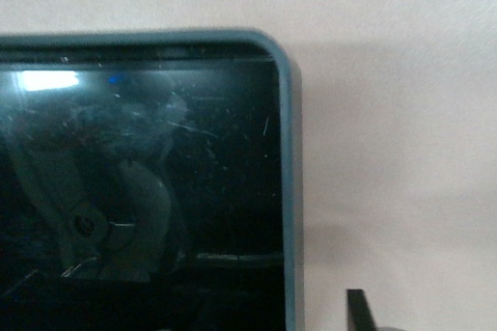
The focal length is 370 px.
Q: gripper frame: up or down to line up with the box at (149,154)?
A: up
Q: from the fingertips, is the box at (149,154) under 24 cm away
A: yes
